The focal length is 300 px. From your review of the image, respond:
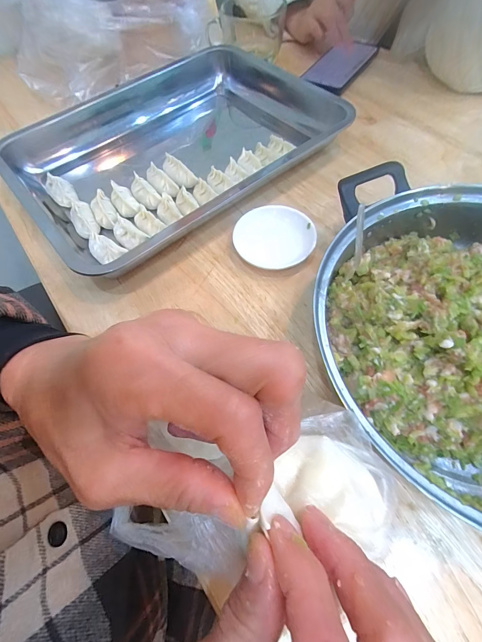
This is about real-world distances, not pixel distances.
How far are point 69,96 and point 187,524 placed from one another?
59.1 cm

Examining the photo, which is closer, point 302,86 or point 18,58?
point 302,86

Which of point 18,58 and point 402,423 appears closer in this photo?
point 402,423

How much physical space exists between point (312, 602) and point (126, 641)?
21.3 centimetres

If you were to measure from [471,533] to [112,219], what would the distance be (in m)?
0.433

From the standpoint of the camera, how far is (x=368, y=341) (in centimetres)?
22.1

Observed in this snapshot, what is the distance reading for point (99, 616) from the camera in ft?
0.643

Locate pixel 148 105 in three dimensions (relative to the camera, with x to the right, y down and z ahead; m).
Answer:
(-0.139, -0.325, 0.448)

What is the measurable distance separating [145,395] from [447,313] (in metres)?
0.213

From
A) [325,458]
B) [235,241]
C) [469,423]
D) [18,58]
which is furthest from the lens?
[18,58]

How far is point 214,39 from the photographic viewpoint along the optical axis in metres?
0.481

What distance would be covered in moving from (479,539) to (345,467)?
14.9cm

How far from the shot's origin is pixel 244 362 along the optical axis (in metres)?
0.104

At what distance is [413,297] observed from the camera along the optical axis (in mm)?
228

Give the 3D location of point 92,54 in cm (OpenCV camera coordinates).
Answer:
(-21.8, -39.1, 43.7)

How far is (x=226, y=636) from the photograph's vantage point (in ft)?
0.349

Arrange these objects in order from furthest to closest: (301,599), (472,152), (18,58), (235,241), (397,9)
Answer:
(397,9) > (18,58) > (472,152) > (235,241) > (301,599)

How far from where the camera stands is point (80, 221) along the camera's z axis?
34.0 centimetres

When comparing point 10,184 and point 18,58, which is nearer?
point 10,184

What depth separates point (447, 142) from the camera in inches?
15.88

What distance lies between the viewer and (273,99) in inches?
17.60

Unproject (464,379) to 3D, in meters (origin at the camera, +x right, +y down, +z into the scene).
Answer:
(0.150, 0.039, 0.200)

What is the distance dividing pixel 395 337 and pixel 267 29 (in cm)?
60.6
